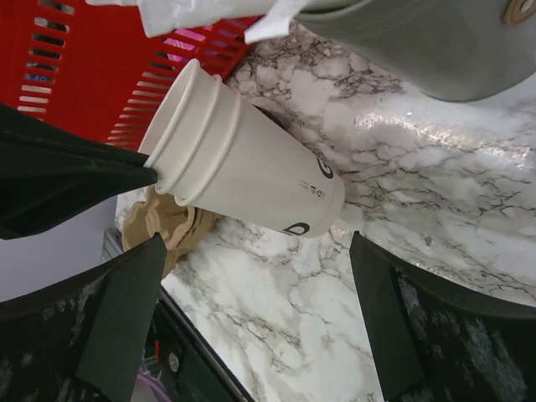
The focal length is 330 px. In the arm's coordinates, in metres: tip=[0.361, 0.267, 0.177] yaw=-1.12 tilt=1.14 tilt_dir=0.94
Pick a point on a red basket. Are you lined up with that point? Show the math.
Red basket: at (82, 70)
Where the gripper would land, going straight down: (407, 233)
Offset right in the picture ≈ -0.228 m
Offset up in the picture ≈ 0.157 m
Picture right, in the arm's axes = (cos(yaw), sin(yaw)) = (cos(-1.12), sin(-1.12)) = (0.436, -0.900)
Picture up, in the arm's axes = (-sin(yaw), cos(yaw)) = (0.900, 0.436)
Move = offset right × picture right + offset up × picture up = -0.228 × (0.436, -0.900) + 0.157 × (0.900, 0.436) = (0.042, 0.274) m
New position = tip + move = (0.361, 0.267) + (0.042, 0.274) = (0.403, 0.541) m
Distance to move = √(0.042² + 0.274²) = 0.277 m
Lined up (within 0.02 m)? 0.277 ≥ 0.02, so no
